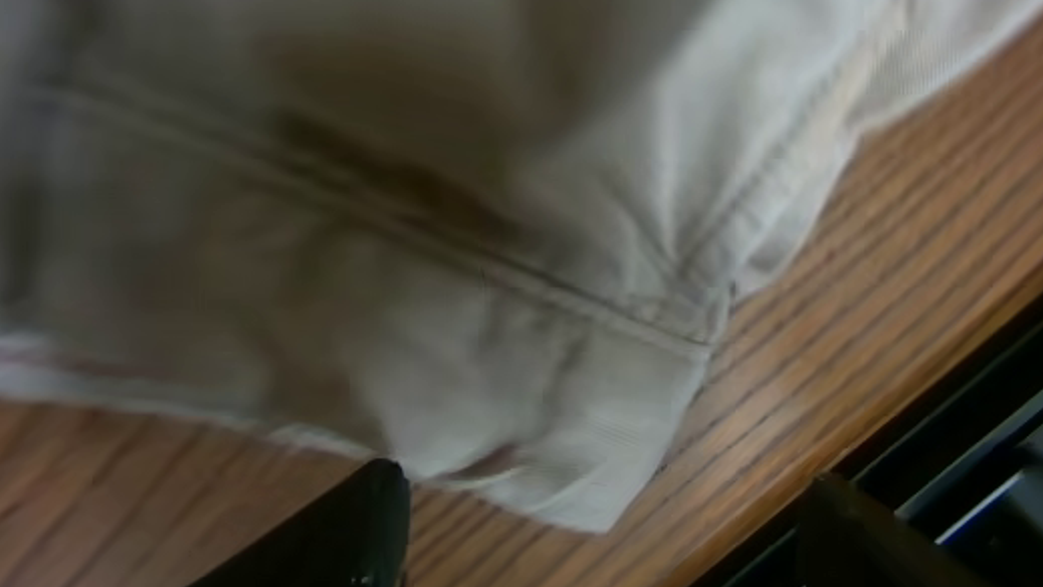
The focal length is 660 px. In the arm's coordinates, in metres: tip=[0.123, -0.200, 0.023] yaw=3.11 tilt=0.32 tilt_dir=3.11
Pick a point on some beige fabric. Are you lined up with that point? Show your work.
Beige fabric: pixel (402, 149)
Going straight down, the gripper lands at: (569, 415)
Error right in the image: about -0.021 m
Error up in the image: about 0.045 m
Image right, in the arm's axes = (cos(yaw), sin(yaw)) = (cos(3.11), sin(3.11)) = (-1.000, 0.032)
Image up, in the arm's axes = (-sin(yaw), cos(yaw)) = (-0.032, -1.000)
Move = error right * image right + error up * image up = -0.021 * (-1.000, 0.032) + 0.045 * (-0.032, -1.000) = (0.020, -0.046) m
Target = tip + move = (0.123, -0.200) + (0.020, -0.046) = (0.143, -0.246) m
Length of the move = sqrt(0.020^2 + (-0.046)^2) = 0.050 m
Lined up (within 0.02 m)? 0.050 >= 0.02, so no
